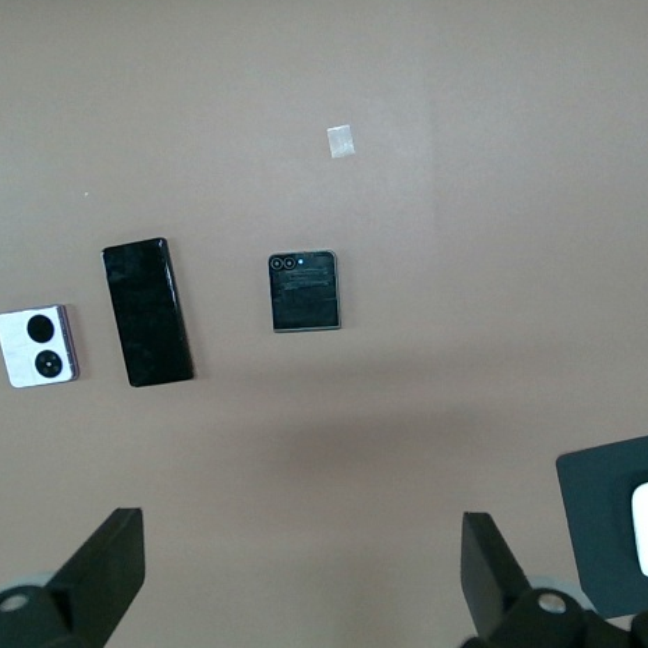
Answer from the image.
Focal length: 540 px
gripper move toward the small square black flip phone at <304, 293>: Left 1.1 in / up 2.1 in / forward 16.4 in
